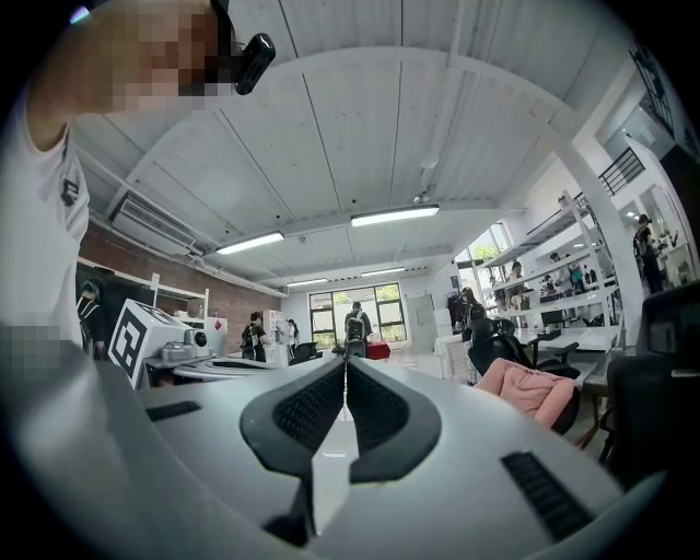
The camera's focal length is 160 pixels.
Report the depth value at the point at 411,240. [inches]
141.8in
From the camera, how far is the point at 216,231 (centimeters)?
227.8cm
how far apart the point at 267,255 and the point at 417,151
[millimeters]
3345mm
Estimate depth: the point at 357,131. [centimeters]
125.2cm
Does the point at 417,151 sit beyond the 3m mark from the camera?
No
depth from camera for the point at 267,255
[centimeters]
342.1cm
